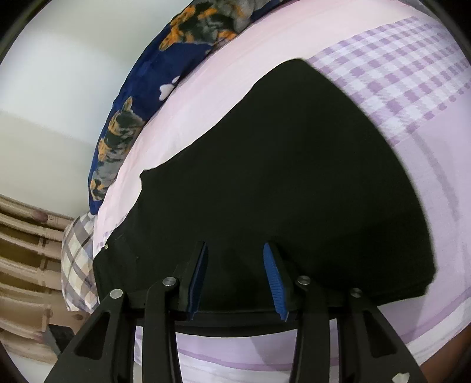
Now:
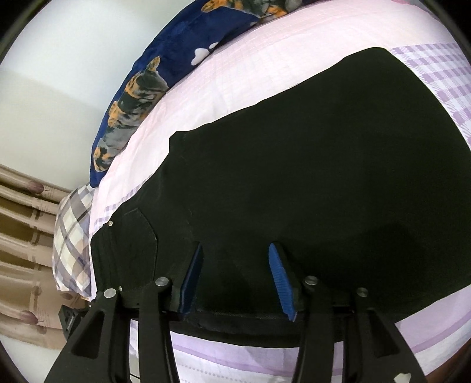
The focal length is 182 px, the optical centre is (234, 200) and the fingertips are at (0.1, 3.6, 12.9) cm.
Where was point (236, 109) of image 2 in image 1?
[188, 144]
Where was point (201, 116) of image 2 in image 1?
[164, 154]
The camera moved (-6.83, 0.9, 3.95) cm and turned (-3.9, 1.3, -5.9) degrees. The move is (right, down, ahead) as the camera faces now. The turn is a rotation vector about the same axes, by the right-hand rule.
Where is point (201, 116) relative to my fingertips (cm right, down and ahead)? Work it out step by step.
In image 1: (164, 154)
Lens distortion: too large to triangulate
Depth ≈ 24.2 cm
Right of the camera ≈ -4.9 cm
Down from the camera ≈ -12.3 cm
From the fingertips = (right, down, depth) − fingertips = (-4.9, -12.3, 24.2) − (0.1, 3.6, 12.9) = (-5.0, -15.9, 11.3) cm
If I closed now, would that point be between the fingertips? no
